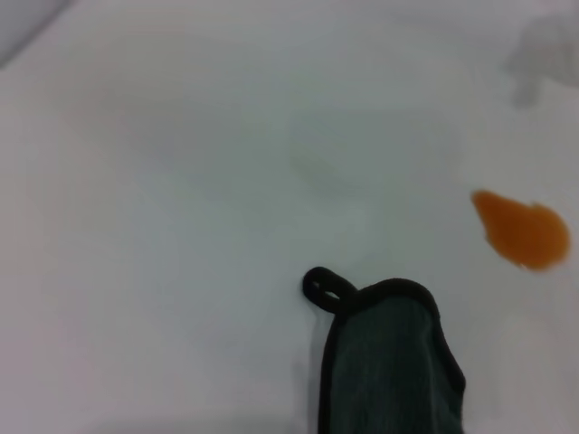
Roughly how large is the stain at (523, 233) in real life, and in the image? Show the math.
True span ≈ 4.5 cm
Edge pixels: (483, 223), (569, 245)
Span in the image = √((569 − 483)² + (245 − 223)²) = 89 px
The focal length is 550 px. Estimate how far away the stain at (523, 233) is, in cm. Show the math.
Distance from the camera = focal length × true span / span in the image = 550 × 4.5 / 89 = 27.8 cm
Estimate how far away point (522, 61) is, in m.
0.36
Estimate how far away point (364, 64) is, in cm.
35.9
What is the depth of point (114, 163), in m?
0.32
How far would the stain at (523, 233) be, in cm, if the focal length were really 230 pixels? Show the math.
Distance from the camera = focal length × true span / span in the image = 230 × 4.5 / 89 = 11.6 cm
